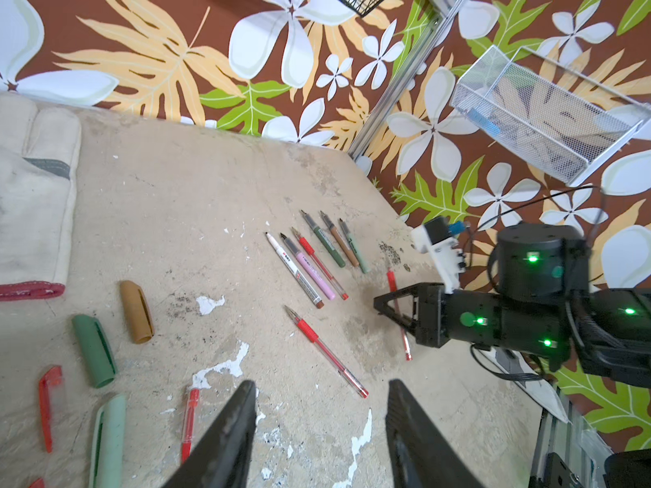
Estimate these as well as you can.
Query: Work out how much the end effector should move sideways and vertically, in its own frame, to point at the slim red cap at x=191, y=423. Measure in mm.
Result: left 106 mm, down 136 mm
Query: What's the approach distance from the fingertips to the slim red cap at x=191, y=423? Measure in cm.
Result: 7.4 cm
